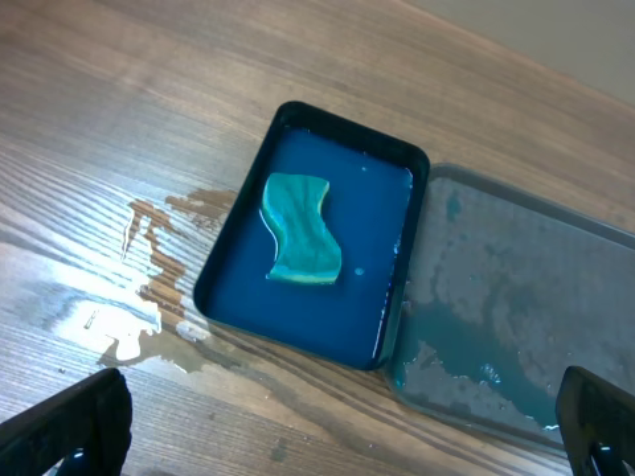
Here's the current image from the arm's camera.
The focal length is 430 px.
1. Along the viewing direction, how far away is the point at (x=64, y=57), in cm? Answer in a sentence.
The point at (x=64, y=57) is at a depth of 51.0 cm.
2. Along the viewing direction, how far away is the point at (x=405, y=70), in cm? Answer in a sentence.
The point at (x=405, y=70) is at a depth of 61.3 cm.
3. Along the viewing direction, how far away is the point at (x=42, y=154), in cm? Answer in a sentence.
The point at (x=42, y=154) is at a depth of 45.3 cm.
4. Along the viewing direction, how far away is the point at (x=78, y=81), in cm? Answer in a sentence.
The point at (x=78, y=81) is at a depth of 49.9 cm.
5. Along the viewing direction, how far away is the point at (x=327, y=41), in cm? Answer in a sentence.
The point at (x=327, y=41) is at a depth of 60.8 cm.
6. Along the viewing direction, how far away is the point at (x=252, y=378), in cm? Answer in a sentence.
The point at (x=252, y=378) is at a depth of 39.5 cm.
